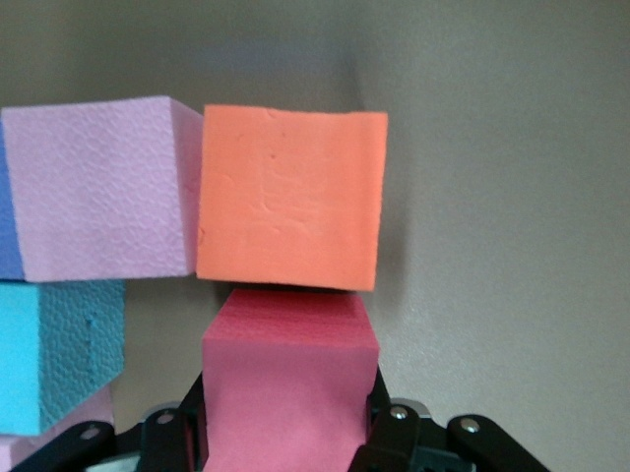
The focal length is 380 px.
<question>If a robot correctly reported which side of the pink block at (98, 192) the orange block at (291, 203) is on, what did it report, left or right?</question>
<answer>right</answer>
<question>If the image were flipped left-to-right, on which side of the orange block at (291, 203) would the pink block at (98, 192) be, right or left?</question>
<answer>right</answer>
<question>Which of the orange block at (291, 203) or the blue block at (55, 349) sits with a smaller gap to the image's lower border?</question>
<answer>the blue block</answer>
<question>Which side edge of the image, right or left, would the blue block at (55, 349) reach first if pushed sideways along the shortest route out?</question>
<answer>left</answer>
